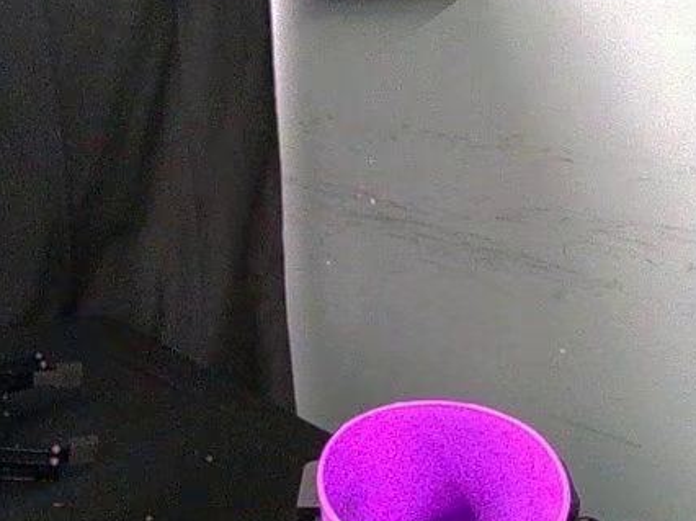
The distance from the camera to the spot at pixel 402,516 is 0.16 meters.
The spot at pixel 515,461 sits 0.15 meters from the camera.
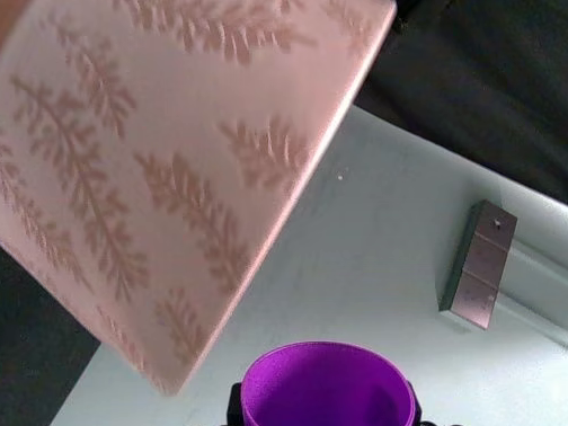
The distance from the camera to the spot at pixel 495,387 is 0.84 meters.
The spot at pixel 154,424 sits 0.68 meters from the camera.
